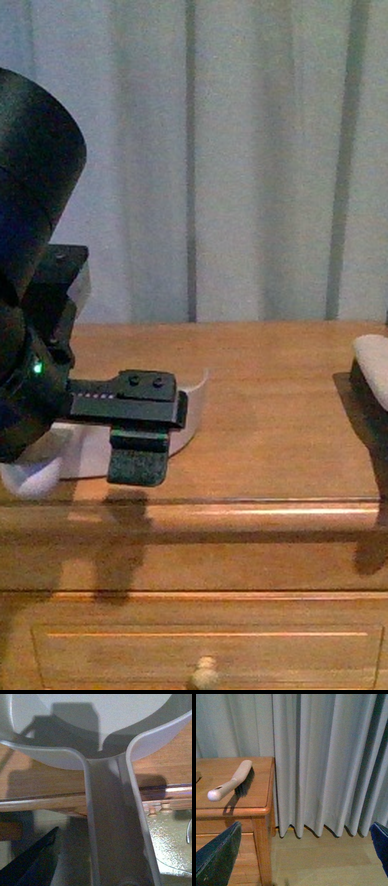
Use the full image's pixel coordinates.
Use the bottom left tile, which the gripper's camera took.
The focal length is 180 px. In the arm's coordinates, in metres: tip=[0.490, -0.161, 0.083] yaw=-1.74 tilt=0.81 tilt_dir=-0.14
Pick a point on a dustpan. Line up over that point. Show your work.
Dustpan: at (79, 714)
Where the gripper would land: (126, 834)
Error right in the image ≈ -0.046 m
Error up in the image ≈ 0.131 m
Image right, in the arm's axes = (cos(yaw), sin(yaw)) = (cos(-1.74), sin(-1.74)) = (-0.168, -0.986)
Image up, in the arm's axes = (-sin(yaw), cos(yaw)) = (0.986, -0.168)
Move = error right · image right + error up · image up = -0.046 · (-0.168, -0.986) + 0.131 · (0.986, -0.168) = (0.137, 0.023) m
Target = tip + move = (0.490, -0.161) + (0.137, 0.023) = (0.627, -0.138) m
Length of the move = √(0.137² + 0.023²) = 0.139 m
Lined up before moving (within 0.02 m)? 0.139 ≥ 0.02, so no
